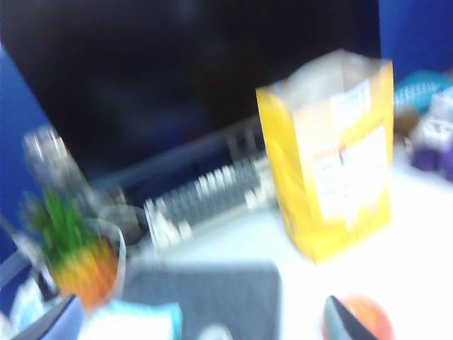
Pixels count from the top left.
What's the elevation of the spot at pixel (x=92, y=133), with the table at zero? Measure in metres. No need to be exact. 0.26
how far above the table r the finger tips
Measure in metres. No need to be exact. 0.33
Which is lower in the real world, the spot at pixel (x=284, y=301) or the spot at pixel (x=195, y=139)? spot at pixel (x=284, y=301)
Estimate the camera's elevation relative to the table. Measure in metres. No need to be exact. 0.41
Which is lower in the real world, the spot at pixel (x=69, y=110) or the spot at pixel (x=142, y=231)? spot at pixel (x=142, y=231)
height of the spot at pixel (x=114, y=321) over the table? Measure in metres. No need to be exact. 0.06
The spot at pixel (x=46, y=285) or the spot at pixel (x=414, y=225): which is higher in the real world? spot at pixel (x=46, y=285)
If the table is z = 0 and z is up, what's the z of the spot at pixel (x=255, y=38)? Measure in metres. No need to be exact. 0.31
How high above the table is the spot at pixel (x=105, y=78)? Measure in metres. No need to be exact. 0.33
